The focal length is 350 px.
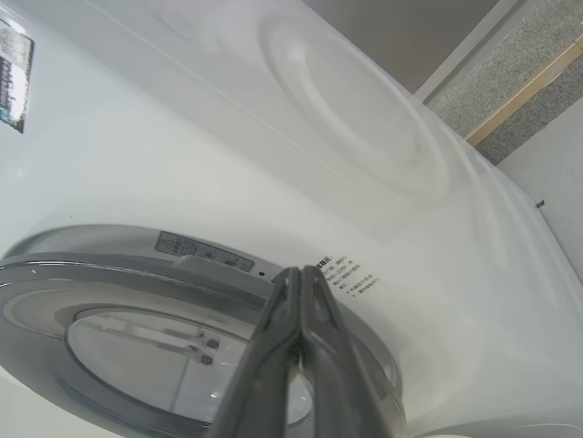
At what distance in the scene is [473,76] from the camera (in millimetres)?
919

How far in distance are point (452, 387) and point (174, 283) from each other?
29.8cm

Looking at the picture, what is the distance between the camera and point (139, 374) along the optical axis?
19.52 inches

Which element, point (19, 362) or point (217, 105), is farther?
point (19, 362)

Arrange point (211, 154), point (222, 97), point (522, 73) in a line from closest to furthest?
1. point (211, 154)
2. point (222, 97)
3. point (522, 73)

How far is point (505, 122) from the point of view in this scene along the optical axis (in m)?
0.783

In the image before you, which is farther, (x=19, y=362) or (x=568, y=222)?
(x=568, y=222)

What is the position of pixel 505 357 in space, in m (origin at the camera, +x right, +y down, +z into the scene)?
(0.195, 0.126, 0.306)

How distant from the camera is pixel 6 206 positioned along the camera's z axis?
28.5cm

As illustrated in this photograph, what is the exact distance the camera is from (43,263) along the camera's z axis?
25.6 cm

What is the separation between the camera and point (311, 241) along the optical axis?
0.835 ft

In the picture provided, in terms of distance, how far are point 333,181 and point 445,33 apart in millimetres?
931

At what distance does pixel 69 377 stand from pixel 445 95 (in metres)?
1.075

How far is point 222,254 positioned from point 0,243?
21.5 cm

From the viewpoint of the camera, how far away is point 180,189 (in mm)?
243

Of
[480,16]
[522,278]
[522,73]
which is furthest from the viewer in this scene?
[480,16]

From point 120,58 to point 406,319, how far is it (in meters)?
0.286

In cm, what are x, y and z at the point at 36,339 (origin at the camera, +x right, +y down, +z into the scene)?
(-28.6, 13.5, 38.8)

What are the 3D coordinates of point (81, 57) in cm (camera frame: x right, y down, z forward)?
(-12.2, -9.4, 20.4)

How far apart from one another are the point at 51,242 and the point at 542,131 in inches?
37.12

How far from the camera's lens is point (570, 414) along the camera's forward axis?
35.5 centimetres

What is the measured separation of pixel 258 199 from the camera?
9.36 inches

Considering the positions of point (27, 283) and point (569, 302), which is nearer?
point (27, 283)
